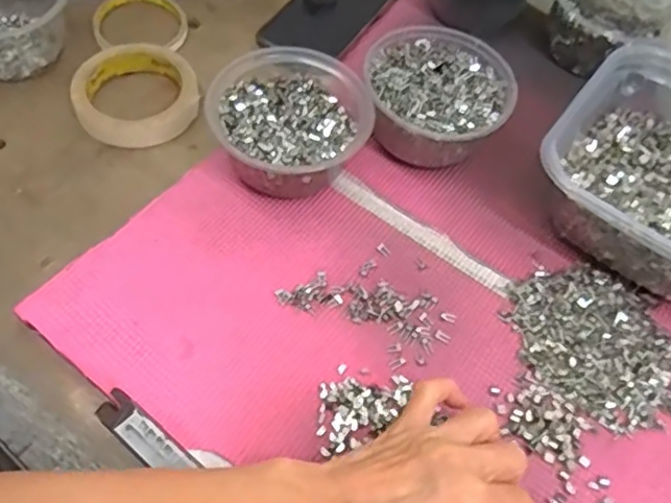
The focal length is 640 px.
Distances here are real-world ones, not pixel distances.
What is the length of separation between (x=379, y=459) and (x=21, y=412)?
8.70 inches

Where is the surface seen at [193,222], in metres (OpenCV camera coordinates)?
(-0.102, -0.021, 0.459)

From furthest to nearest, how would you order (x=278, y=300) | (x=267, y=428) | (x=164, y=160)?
(x=164, y=160)
(x=278, y=300)
(x=267, y=428)

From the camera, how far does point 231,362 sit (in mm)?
405

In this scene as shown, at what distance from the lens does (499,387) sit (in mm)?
416

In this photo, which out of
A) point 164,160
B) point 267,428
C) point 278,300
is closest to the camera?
point 267,428

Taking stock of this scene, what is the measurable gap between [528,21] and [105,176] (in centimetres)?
40.4

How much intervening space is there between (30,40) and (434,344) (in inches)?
16.20

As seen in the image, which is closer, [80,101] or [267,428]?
[267,428]

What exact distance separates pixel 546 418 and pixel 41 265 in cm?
34.9

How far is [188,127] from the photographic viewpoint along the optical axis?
1.698ft

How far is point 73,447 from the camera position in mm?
380

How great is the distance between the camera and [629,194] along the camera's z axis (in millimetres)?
464

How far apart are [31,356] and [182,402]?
10.5cm

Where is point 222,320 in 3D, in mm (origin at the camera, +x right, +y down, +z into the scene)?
(-74, 45, 418)

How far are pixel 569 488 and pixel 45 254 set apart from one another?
37.2cm

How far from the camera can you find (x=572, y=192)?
1.443 ft

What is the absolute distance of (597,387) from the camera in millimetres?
419

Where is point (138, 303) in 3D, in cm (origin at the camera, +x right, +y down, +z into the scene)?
(-13.0, 3.4, 41.8)

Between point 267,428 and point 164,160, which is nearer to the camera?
point 267,428

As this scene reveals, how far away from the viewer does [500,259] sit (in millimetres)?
471

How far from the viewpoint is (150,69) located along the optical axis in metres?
0.55

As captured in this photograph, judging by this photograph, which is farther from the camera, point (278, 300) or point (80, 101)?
point (80, 101)
